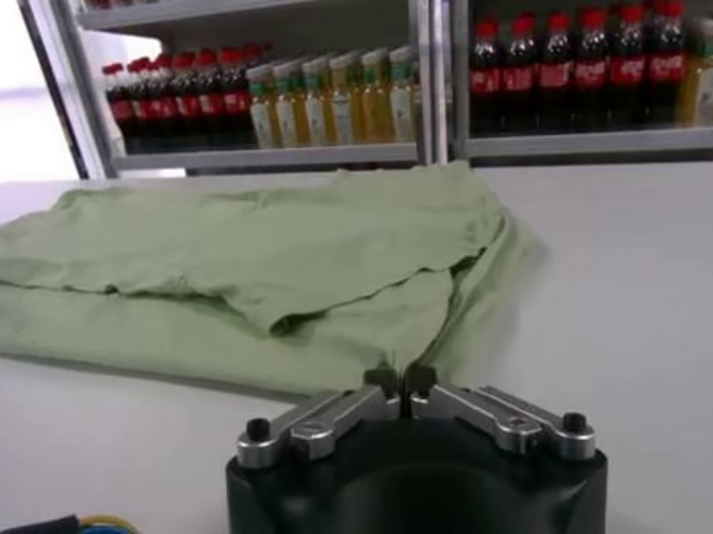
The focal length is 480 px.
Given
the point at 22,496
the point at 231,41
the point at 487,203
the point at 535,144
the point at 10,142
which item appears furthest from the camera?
the point at 10,142

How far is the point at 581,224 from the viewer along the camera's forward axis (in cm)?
38.7

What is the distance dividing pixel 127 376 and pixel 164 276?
10.1 centimetres

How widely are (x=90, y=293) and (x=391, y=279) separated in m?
0.227

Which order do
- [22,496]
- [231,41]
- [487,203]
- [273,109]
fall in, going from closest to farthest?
[22,496], [487,203], [273,109], [231,41]

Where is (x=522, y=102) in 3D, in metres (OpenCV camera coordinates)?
(0.358, -0.356, 1.005)

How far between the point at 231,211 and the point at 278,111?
2.427 feet

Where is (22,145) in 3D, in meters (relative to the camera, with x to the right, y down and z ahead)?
(-1.530, -0.556, 2.277)

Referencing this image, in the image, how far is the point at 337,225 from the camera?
43.7 cm

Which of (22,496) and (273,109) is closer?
(22,496)

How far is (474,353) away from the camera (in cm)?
25.3

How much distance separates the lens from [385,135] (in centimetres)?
112.8

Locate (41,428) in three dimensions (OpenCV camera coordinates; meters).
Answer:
(-0.161, 0.083, 0.253)

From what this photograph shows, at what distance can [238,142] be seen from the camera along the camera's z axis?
4.119 feet

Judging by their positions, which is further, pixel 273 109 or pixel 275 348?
pixel 273 109

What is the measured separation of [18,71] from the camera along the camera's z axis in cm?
211.0

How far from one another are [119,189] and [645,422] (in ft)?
2.073

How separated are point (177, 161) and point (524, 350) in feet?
4.091

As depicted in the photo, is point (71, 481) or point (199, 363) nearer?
point (71, 481)

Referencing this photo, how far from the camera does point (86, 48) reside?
1983mm

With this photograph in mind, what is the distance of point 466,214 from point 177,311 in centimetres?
25.3

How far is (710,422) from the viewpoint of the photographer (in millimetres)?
188

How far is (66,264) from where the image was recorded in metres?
0.421
